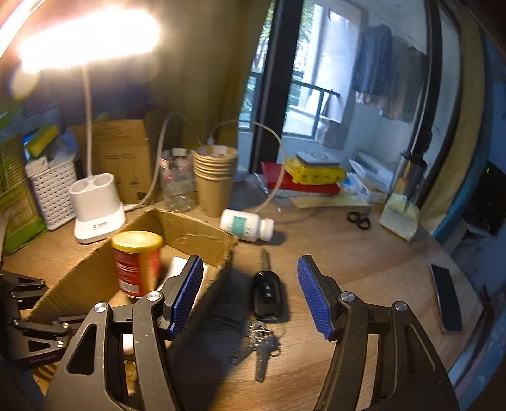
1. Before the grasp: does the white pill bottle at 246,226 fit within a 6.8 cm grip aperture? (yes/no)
yes
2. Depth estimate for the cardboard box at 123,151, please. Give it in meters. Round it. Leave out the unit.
0.28
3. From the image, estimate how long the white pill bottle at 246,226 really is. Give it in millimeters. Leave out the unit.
78
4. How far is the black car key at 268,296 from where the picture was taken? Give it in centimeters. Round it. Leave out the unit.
21
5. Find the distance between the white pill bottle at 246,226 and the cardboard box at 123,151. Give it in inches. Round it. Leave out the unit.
10
